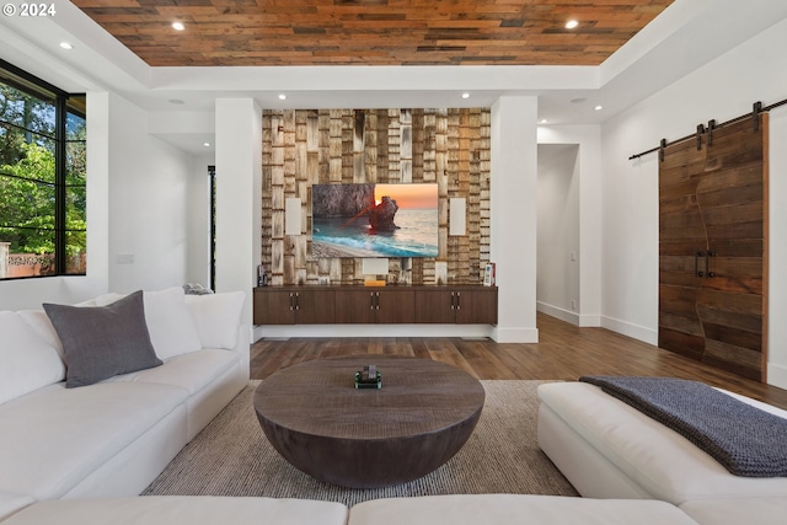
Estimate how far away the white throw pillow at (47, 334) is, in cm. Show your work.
Edges: (18, 311), (63, 359)
Physical size: about 34.1 cm
Size in pixels = sqrt((63 - 18)^2 + (359 - 311)^2) = 66 px
Focal length: about 380 px
Distance from the camera = focal length * physical size / size in pixels = 380 * 34.1 / 66 = 196.3 cm
